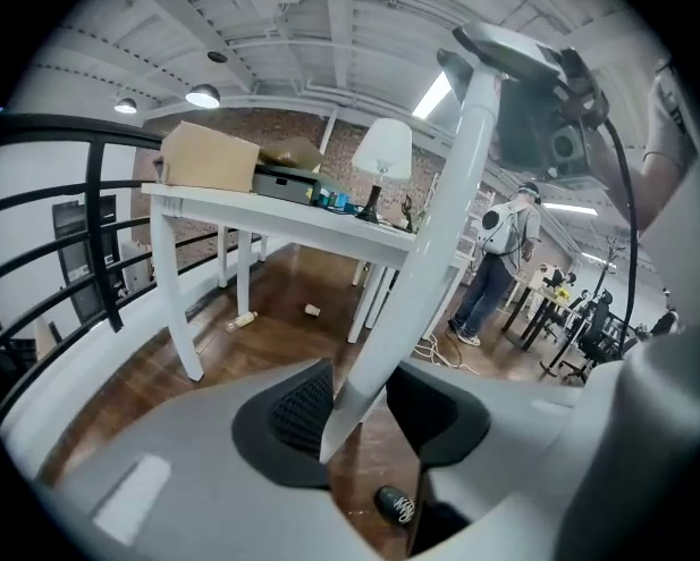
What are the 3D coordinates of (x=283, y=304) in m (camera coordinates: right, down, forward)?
(-0.514, 0.188, 1.267)

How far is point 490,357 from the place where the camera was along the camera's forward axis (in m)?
1.29

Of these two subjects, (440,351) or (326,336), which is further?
(440,351)

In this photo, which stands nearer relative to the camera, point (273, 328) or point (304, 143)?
point (304, 143)

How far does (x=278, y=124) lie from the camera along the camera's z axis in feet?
7.92

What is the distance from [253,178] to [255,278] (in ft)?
4.10

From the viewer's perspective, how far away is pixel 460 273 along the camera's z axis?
107.3cm

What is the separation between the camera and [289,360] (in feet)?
2.77

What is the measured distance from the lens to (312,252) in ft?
8.88

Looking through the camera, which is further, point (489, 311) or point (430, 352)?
point (489, 311)

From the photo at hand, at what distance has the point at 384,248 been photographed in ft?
1.10

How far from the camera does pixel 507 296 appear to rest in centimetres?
334.3

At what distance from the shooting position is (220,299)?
3.546 ft

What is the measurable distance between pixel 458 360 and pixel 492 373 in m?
0.37

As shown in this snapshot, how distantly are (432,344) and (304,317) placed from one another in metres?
1.06

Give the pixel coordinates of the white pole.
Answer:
[428,246]

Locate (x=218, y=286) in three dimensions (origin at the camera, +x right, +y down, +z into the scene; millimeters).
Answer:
(-1058, 55, 1193)

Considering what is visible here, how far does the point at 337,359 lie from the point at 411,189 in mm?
3240
